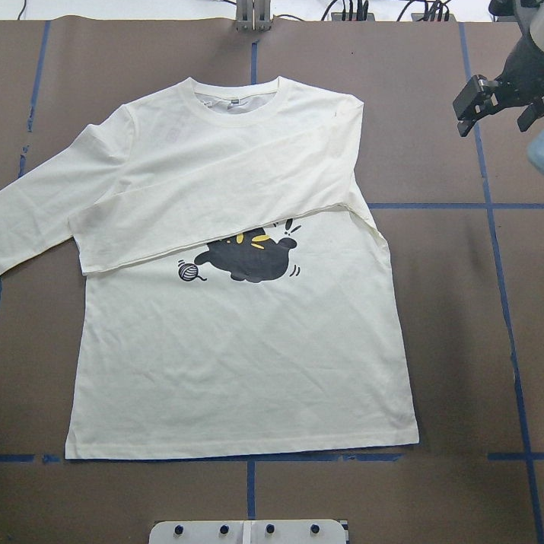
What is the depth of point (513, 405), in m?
0.788
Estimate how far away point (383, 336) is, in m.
0.815
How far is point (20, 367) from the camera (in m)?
0.796
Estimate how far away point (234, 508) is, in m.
0.735
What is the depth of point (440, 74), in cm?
99.9
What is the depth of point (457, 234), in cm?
88.7
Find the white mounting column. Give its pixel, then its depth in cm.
(293, 531), 71.1 cm
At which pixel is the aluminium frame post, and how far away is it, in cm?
(253, 13), 99.1 cm
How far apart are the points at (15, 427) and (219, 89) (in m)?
0.656
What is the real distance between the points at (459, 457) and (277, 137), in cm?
59.3
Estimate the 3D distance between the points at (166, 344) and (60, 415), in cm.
18.0
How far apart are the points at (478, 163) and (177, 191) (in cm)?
52.5
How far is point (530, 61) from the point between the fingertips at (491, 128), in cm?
16.1
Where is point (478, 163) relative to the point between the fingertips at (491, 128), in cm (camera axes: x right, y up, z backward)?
4.9, -1.6, -16.9
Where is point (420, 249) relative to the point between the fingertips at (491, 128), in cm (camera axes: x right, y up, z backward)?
-7.1, -17.1, -10.6
